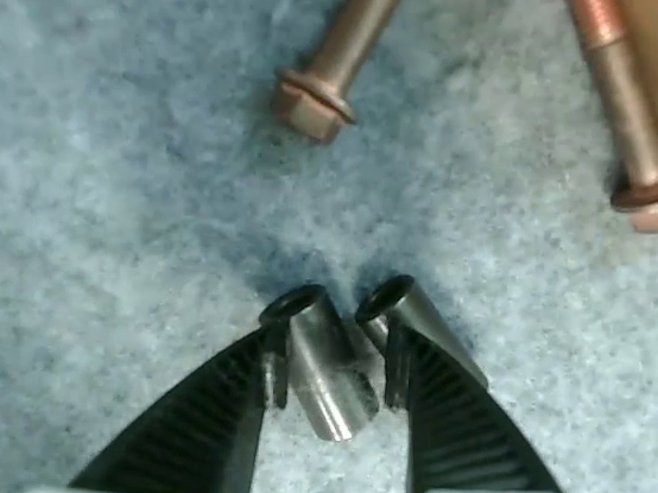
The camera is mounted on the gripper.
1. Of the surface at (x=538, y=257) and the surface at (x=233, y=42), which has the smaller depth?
surface at (x=233, y=42)
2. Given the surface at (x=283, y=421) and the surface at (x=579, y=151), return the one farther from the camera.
surface at (x=283, y=421)
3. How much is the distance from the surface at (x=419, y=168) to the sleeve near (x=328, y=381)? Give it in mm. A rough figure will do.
56
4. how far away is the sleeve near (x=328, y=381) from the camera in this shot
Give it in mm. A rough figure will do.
131
